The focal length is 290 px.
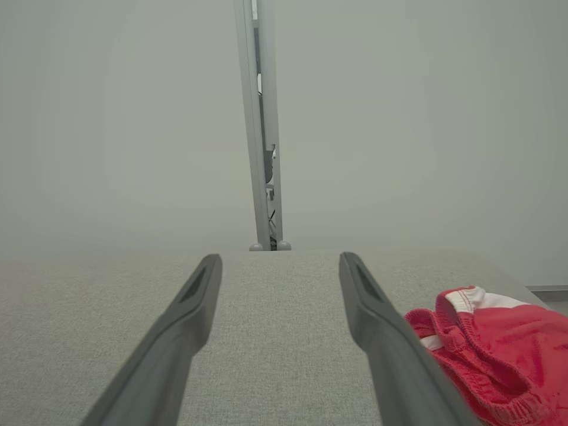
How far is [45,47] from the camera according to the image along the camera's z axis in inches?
24.61

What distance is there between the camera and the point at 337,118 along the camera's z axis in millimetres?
689

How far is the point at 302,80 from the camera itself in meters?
0.664

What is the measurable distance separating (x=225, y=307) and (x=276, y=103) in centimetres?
50.0

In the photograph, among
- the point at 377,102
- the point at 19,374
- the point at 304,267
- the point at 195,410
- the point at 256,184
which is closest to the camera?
the point at 195,410

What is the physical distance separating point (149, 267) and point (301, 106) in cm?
47.1

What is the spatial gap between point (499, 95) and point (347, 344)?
67.8 centimetres

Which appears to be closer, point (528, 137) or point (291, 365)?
point (291, 365)

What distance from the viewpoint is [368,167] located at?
2.376 ft

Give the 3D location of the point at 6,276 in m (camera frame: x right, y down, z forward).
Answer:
(-0.449, 0.102, 0.440)

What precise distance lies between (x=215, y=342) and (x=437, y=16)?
727mm

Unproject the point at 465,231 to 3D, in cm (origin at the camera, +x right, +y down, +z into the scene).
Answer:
(48.0, 4.8, 77.4)

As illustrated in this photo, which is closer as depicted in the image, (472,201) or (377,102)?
(377,102)

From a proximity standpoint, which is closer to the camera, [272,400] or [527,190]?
[272,400]

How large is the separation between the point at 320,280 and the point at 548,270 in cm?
80.9

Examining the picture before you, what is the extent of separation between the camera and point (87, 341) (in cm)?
29.3

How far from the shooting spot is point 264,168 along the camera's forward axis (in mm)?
738

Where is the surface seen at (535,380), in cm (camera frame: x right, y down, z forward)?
(19.2, 12.7, 20.9)

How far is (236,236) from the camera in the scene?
2.592ft

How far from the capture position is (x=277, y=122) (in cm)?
69.6

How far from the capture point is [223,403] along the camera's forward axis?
227mm

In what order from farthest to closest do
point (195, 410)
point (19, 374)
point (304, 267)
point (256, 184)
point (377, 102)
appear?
point (256, 184)
point (377, 102)
point (304, 267)
point (19, 374)
point (195, 410)

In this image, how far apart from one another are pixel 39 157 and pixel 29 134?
0.055m
